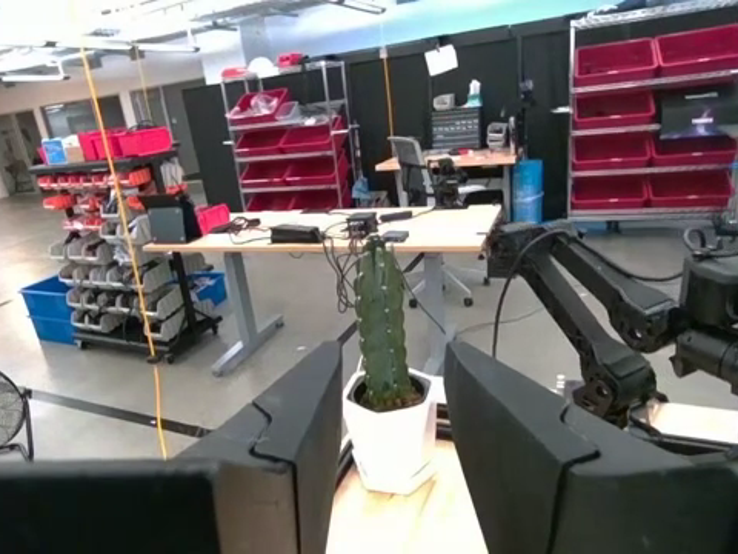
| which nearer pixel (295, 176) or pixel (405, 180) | pixel (405, 180) |
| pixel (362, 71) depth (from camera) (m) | 5.29 |
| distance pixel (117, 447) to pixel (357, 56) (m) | 4.46 |
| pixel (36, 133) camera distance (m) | 5.55 |
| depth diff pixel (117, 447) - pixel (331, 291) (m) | -1.72 |
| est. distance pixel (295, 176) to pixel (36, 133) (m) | 3.06 |
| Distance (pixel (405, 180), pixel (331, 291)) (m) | 1.09 |
